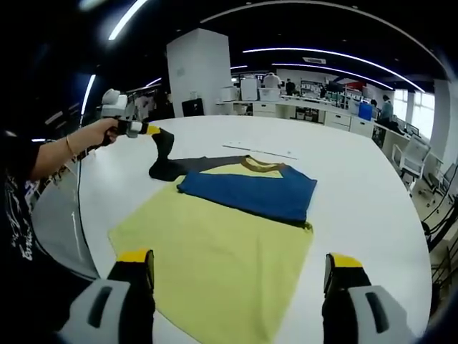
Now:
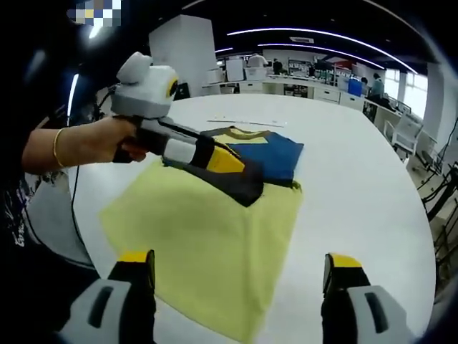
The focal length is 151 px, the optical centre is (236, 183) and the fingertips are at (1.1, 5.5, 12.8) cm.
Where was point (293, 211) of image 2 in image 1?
[304, 251]
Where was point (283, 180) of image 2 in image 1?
[296, 220]
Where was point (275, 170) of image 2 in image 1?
[288, 209]
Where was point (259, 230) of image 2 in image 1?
[269, 268]
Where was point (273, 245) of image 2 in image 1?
[281, 283]
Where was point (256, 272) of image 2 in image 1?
[264, 305]
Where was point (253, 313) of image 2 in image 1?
[259, 339]
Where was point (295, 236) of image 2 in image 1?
[302, 275]
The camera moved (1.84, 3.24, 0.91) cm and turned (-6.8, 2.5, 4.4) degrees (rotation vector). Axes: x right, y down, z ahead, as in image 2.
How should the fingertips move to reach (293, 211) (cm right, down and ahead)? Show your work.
Same point in image 1: (304, 251)
Lens distortion: too large to triangulate
Depth by eye ≈ 20.7 cm
Right of the camera ≈ 8.3 cm
Down from the camera ≈ 4.1 cm
From the fingertips = (right, down, depth) − fingertips = (8.3, 4.1, 20.7) − (1.1, 5.5, 12.8) = (7.2, -1.4, 7.9) cm
Between the fingers? no
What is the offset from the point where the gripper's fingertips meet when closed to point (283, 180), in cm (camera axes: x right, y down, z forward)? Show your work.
Same point in image 1: (296, 220)
Lens distortion: too large to triangulate
Depth by eye ≈ 24.7 cm
Right of the camera ≈ 8.0 cm
Down from the camera ≈ -0.5 cm
From the fingertips = (right, down, depth) − fingertips = (8.0, -0.5, 24.7) − (1.1, 5.5, 12.8) = (6.9, -6.0, 11.9) cm
Between the fingers? no
